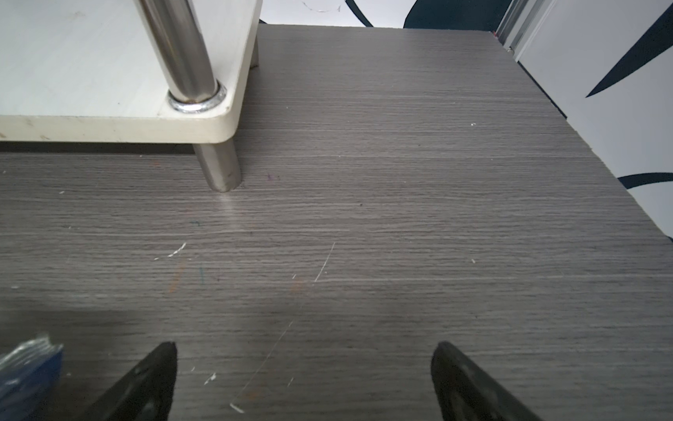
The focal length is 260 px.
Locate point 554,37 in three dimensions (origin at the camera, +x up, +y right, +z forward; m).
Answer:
(0.212, 0.284, 0.372)

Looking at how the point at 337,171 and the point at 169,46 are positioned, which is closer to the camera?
the point at 169,46

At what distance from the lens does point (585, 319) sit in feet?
0.556

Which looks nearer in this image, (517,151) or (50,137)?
(50,137)

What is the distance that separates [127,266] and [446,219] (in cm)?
21.2

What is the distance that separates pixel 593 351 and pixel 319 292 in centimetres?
15.2

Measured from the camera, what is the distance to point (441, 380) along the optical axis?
0.096m

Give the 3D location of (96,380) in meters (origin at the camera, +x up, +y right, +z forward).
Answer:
(-0.077, -0.117, 0.119)

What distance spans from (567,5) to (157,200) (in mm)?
507

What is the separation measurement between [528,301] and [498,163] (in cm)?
11.5

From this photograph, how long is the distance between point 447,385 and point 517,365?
0.279ft

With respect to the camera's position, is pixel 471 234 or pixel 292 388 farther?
pixel 471 234

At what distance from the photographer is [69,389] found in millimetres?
116

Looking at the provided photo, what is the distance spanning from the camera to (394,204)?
200 millimetres

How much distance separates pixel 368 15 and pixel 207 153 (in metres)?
0.350

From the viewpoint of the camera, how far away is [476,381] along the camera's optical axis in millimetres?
78

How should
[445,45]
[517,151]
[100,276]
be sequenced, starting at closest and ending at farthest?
[100,276] → [517,151] → [445,45]

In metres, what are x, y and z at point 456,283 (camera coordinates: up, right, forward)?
(-0.042, 0.073, 0.171)

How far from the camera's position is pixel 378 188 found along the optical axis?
207mm

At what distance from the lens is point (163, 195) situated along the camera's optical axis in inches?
7.11

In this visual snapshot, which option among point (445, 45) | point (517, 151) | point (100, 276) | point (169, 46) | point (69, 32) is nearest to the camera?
point (169, 46)

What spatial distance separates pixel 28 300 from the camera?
133 millimetres

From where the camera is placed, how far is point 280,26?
0.352 m
